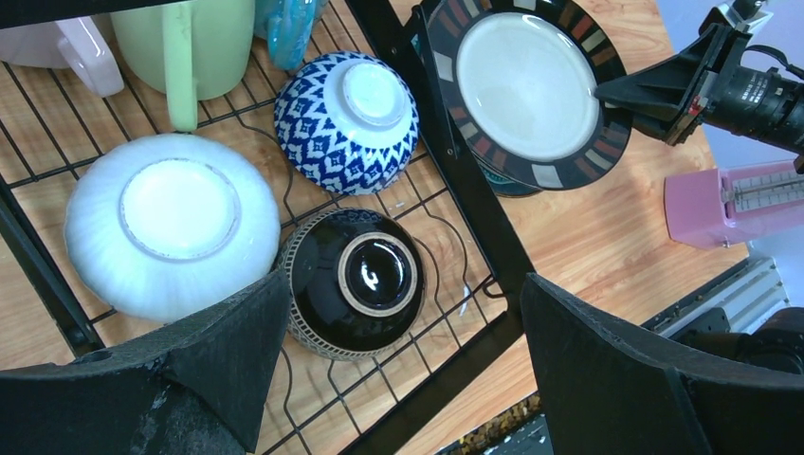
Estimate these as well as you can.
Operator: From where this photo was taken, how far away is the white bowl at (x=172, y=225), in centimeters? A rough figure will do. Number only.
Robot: 20
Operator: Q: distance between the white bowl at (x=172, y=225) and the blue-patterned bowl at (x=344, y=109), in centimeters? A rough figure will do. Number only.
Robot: 13
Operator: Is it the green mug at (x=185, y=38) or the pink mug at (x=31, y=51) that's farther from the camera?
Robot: pink mug
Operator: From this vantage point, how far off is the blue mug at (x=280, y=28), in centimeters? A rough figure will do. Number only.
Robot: 26
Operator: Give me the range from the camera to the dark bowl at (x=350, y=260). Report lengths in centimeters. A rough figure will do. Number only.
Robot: 25
